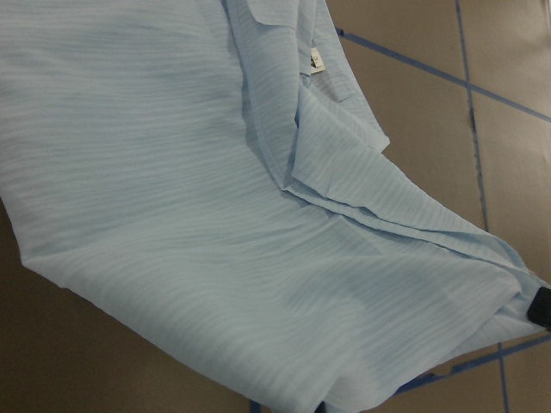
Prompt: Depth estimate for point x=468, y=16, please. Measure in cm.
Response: Roughly 66.9 cm.

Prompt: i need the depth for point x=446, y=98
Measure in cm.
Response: Roughly 59.8 cm.

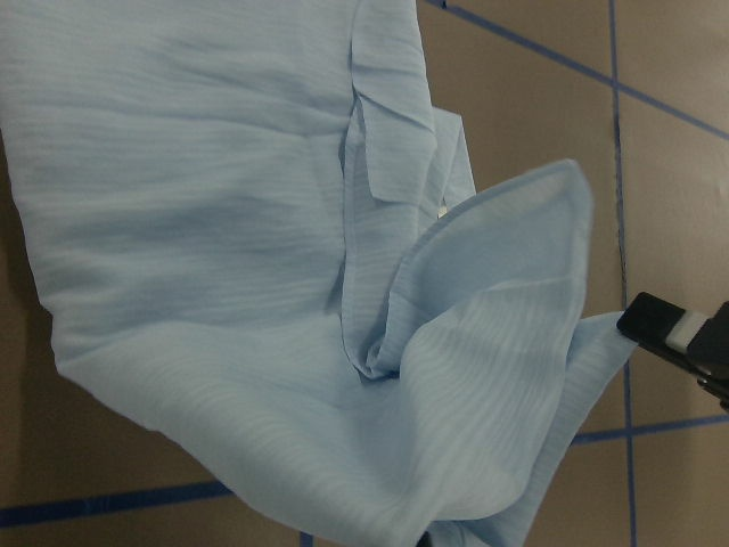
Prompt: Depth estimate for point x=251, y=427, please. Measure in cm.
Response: Roughly 23.3 cm.

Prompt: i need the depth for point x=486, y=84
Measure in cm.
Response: Roughly 49.0 cm.

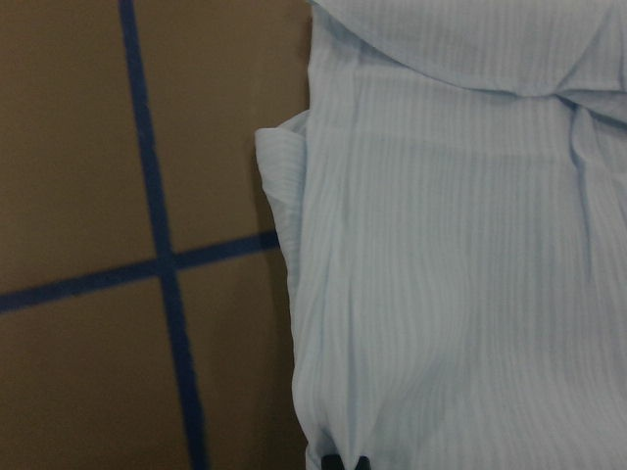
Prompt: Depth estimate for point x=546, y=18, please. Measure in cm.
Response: Roughly 26.1 cm.

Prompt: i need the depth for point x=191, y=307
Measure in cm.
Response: Roughly 23.1 cm.

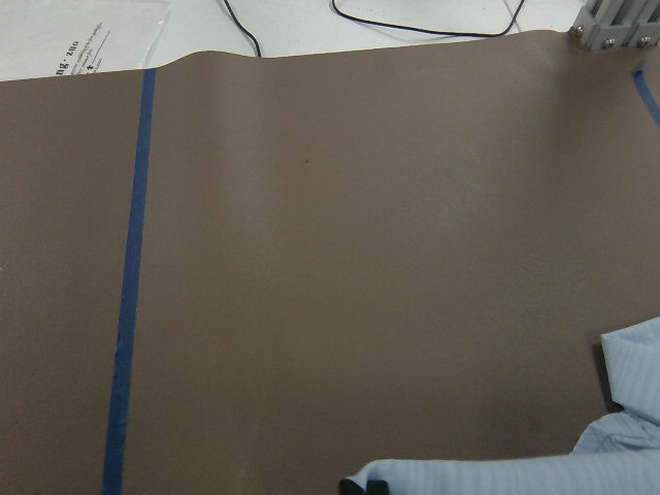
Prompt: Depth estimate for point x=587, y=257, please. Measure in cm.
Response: Roughly 31.2 cm.

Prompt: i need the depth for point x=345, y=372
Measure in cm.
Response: Roughly 27.3 cm.

